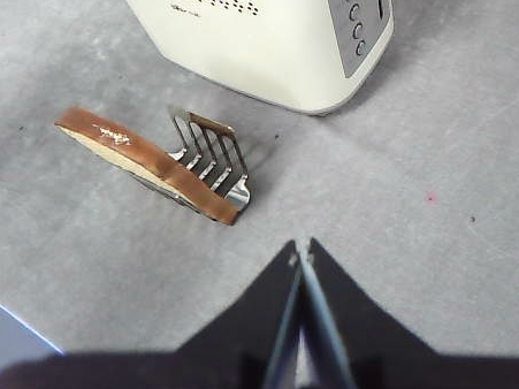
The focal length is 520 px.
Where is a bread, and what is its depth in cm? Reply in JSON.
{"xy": [107, 137], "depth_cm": 35.0}
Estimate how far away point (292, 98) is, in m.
0.47
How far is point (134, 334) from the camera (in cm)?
42.4
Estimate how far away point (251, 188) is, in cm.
47.5
